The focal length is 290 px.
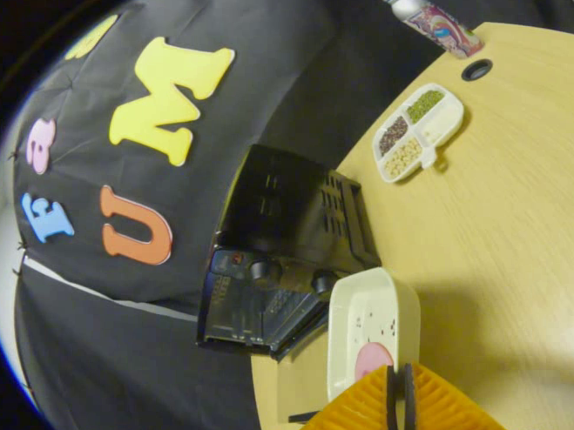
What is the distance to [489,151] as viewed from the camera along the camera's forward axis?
0.22 meters

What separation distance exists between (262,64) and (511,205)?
0.59 meters

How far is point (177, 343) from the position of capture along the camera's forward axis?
2.908 ft

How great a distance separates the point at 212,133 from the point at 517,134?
2.166ft

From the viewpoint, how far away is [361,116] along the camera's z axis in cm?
62.3

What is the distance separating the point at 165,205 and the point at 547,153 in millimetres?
920

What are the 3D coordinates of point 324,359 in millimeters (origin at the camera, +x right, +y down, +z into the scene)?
(43, 254, 385)

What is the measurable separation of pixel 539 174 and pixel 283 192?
0.29m

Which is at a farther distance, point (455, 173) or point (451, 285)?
point (455, 173)

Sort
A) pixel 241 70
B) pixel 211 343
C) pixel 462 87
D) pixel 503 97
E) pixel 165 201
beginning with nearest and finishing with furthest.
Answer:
pixel 503 97 < pixel 462 87 < pixel 211 343 < pixel 241 70 < pixel 165 201

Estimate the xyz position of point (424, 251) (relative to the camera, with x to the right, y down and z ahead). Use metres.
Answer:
(0.141, 0.041, 0.262)

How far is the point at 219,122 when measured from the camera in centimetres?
66.3

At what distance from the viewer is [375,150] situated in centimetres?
42.8

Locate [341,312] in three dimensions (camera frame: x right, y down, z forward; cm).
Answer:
(4.0, 8.7, 20.8)

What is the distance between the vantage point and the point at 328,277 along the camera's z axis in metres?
0.30

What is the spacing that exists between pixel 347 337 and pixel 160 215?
0.84 metres

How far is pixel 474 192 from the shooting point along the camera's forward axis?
0.22 m

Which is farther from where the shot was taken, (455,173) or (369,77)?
(369,77)

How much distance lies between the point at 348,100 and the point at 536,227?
54.9cm

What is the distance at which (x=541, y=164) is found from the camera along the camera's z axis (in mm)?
158

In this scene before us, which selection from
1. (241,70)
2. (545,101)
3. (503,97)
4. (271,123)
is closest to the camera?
(545,101)

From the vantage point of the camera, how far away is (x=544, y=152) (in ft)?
0.51

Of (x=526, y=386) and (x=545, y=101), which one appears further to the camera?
(x=545, y=101)
